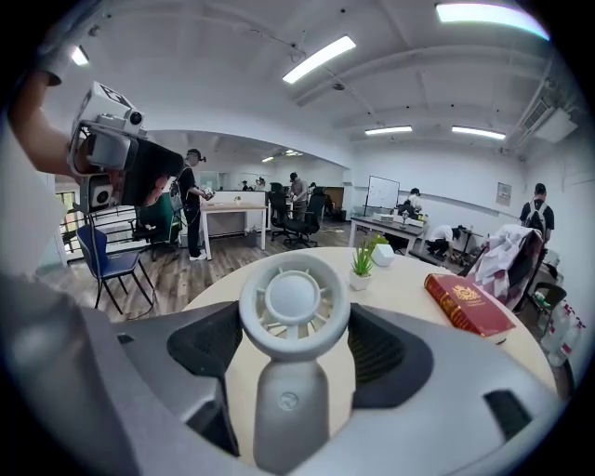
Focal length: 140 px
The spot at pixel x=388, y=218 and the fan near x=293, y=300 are 201 centimeters apart.
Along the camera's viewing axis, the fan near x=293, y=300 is 8 centimeters out.
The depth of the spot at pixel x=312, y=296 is 8 centimeters.
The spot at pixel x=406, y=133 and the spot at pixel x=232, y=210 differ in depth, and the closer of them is the spot at pixel x=232, y=210.
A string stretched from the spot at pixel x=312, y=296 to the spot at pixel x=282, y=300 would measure 2 centimeters.
